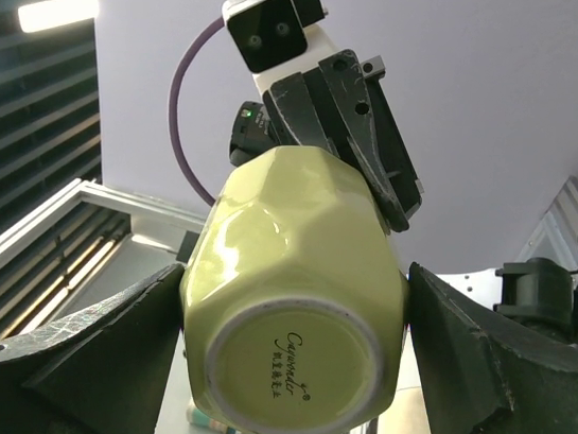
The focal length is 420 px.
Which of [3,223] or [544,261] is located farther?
[3,223]

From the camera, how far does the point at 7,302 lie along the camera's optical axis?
8.908 feet

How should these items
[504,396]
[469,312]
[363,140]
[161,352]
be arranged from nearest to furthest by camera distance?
[504,396] → [469,312] → [161,352] → [363,140]

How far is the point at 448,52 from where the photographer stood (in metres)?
0.614

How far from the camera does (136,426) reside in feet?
0.357

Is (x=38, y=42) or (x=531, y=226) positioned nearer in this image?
(x=531, y=226)

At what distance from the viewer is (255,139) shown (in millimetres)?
331

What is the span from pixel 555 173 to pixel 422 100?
25.7cm

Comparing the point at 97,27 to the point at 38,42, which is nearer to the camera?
the point at 97,27

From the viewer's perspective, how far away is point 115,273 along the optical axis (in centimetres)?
344.3

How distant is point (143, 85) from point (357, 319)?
2.501 feet

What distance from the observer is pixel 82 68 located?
2626 millimetres

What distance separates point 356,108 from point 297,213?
5.00 inches

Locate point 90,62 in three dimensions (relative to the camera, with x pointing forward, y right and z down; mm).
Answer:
(2669, -1244, -974)

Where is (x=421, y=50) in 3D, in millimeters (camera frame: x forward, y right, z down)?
(622, 202, -253)

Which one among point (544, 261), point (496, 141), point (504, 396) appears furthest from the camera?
point (496, 141)

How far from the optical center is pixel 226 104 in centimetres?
73.8

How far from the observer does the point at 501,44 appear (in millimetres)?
588

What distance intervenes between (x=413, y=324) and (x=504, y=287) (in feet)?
1.303

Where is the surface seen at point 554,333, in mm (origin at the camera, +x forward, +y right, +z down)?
(429, 286, 126)

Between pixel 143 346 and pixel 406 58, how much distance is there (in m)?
0.630

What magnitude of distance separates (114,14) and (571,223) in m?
0.816

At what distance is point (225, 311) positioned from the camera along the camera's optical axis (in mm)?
102
